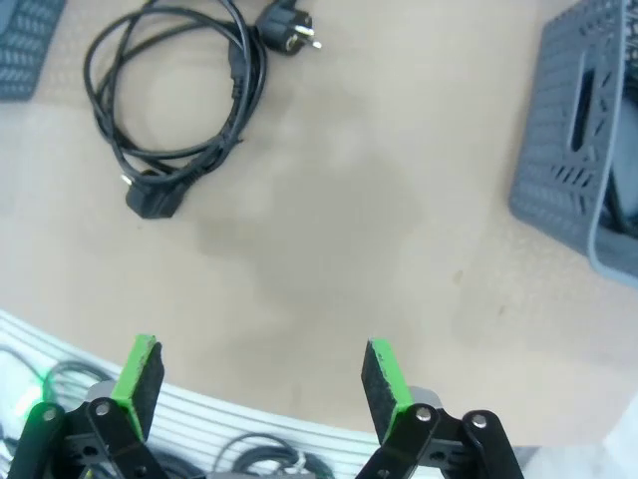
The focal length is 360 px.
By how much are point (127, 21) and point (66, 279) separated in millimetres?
258

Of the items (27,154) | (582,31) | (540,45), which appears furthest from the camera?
(27,154)

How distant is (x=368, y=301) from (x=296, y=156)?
0.449 feet

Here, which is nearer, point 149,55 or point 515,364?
point 149,55

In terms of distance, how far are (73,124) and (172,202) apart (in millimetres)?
143

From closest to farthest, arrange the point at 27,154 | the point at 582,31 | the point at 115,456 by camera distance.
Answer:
the point at 115,456, the point at 582,31, the point at 27,154

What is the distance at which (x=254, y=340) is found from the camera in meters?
0.32

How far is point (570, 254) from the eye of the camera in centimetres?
29.7

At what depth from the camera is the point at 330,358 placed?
1.073 feet

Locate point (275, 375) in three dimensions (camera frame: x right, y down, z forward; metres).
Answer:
(-0.042, 0.122, 0.333)

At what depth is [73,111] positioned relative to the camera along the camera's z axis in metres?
0.27

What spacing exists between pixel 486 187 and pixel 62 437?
31.8 centimetres

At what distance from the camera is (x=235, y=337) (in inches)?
12.73

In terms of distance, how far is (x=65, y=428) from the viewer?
0.252ft

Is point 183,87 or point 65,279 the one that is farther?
point 65,279

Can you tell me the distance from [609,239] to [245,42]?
1.237 feet

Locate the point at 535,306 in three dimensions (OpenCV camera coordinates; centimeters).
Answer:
(21.3, 5.7, 31.1)

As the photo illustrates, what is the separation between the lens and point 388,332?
0.32 meters

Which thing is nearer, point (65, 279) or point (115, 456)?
point (115, 456)

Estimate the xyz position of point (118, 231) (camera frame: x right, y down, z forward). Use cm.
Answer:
(-18.5, -1.6, 29.9)

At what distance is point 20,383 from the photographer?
527mm

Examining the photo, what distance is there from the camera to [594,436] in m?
0.36

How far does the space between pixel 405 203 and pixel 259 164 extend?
0.398 ft
